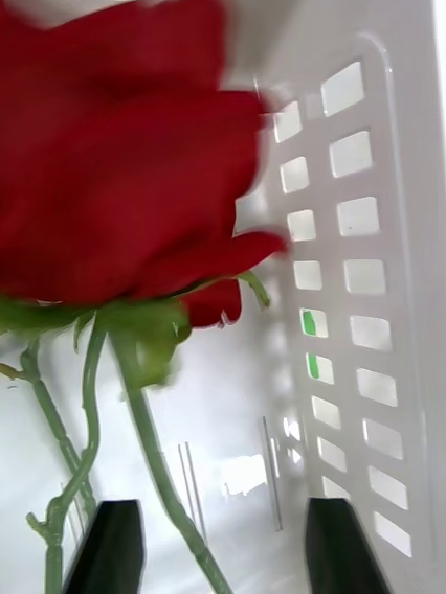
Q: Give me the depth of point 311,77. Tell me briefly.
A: The range from the camera to point 311,77 is 7.2 inches.
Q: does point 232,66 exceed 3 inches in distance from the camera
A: yes
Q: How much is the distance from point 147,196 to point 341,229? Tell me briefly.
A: The vector from point 147,196 to point 341,229 has a length of 3.5 inches.
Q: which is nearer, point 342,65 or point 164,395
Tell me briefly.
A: Of the two, point 342,65 and point 164,395, the one nearest the camera is point 342,65.
